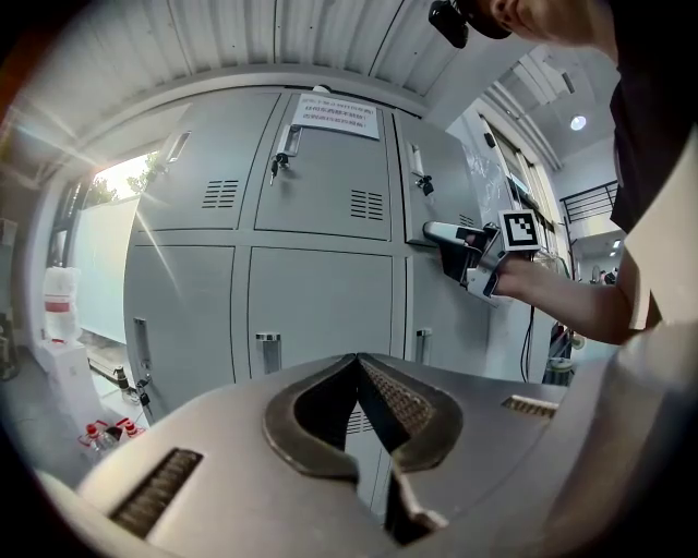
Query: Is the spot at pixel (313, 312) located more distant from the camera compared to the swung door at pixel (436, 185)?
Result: no
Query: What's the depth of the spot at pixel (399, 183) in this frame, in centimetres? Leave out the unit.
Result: 34.5
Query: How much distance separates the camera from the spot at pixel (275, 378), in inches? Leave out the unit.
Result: 2.9
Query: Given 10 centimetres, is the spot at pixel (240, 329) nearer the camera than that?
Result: no
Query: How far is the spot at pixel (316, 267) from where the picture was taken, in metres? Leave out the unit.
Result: 0.284
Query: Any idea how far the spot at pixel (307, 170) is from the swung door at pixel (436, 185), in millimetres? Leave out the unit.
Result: 330
